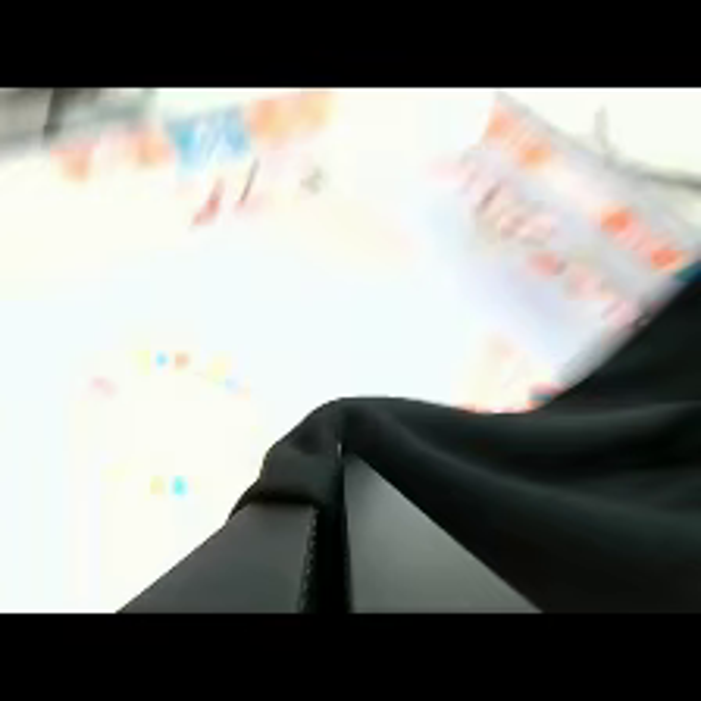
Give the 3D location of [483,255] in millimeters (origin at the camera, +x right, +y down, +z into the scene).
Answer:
(202, -139, 973)

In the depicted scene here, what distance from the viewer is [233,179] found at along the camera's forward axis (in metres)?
0.964

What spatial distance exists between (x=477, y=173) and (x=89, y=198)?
53.0cm

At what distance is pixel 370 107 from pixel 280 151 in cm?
17.9

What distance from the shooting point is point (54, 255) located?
83.2 centimetres

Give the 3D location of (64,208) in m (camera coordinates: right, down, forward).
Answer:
(-0.306, -0.180, 0.875)

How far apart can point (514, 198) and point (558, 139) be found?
170 millimetres

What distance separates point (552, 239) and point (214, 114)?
493 millimetres

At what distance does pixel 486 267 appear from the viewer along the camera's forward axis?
95.8 cm

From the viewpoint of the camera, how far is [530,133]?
1142 mm

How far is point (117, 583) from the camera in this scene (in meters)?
0.638

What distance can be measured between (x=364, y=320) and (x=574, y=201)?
415mm

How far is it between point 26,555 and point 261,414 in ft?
0.826

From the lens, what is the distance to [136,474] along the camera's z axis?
70.0 centimetres

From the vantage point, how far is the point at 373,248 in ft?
3.141

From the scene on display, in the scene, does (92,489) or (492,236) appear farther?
(492,236)

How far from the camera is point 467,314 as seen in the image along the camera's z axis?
0.908 meters

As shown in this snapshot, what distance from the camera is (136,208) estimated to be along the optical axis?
89.9cm

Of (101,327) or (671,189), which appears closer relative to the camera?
(101,327)

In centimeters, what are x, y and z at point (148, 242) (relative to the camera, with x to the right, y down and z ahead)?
(-20.7, -13.9, 87.2)
